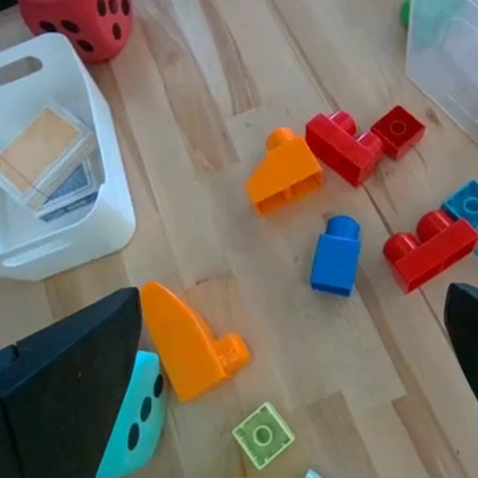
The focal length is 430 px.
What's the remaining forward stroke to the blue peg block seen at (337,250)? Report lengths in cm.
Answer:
20.8 centimetres.
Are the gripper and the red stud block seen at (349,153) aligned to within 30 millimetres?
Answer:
Nope.
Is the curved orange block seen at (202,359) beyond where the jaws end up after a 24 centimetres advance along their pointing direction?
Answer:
Nope.
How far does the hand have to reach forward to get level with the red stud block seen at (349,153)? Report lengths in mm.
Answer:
256 millimetres.
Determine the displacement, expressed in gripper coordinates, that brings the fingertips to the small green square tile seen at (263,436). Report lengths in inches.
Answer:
0.4 inches left / 7.2 inches down / 5.6 inches forward.
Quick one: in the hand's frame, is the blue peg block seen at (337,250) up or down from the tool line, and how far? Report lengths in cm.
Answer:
6.8 centimetres down.
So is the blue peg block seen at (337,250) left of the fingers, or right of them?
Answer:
Right.
